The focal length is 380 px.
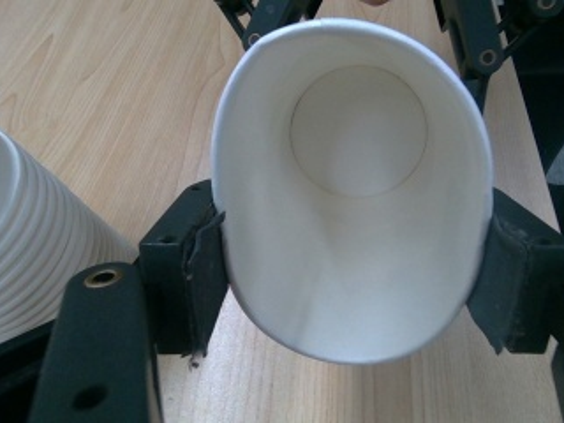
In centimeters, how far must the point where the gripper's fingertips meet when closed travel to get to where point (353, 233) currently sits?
0.7

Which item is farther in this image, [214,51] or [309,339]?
[214,51]

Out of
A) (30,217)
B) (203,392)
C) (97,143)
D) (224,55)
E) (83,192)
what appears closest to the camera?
(30,217)

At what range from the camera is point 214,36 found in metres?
0.33

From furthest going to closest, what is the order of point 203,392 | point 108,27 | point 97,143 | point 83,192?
point 108,27, point 97,143, point 83,192, point 203,392

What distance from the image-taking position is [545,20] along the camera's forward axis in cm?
11.5

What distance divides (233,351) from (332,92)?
14.2 cm

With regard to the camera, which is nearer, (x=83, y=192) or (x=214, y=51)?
(x=83, y=192)

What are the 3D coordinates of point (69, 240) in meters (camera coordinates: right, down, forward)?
(-0.084, 0.012, 0.160)

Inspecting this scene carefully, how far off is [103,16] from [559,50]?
0.39m

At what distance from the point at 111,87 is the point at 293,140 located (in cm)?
24.4

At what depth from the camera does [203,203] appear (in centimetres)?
8.7

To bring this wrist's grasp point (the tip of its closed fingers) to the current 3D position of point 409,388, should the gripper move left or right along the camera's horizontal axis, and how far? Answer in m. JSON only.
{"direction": "right", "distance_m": 0.041}

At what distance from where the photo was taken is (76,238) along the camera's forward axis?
0.539 feet

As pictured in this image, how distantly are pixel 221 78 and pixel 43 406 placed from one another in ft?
0.92

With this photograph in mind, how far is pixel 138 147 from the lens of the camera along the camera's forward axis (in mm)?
272

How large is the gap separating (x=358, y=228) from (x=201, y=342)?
0.189 feet

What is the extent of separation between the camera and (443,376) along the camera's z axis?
17.7cm

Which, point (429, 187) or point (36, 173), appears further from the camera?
point (36, 173)

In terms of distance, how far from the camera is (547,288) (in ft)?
0.22

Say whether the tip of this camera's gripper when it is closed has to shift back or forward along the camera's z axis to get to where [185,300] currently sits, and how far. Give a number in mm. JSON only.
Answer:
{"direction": "back", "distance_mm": 34}

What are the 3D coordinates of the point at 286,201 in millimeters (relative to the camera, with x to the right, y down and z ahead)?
(2, -3, 110)

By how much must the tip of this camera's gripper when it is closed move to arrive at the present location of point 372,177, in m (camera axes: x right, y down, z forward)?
(0.009, -0.013, 0.010)

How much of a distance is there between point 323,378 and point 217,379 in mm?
52

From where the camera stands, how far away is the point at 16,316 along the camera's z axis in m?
0.15

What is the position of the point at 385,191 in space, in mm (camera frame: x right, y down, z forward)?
(33, -6, 120)

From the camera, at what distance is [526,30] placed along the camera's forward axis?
0.12 metres
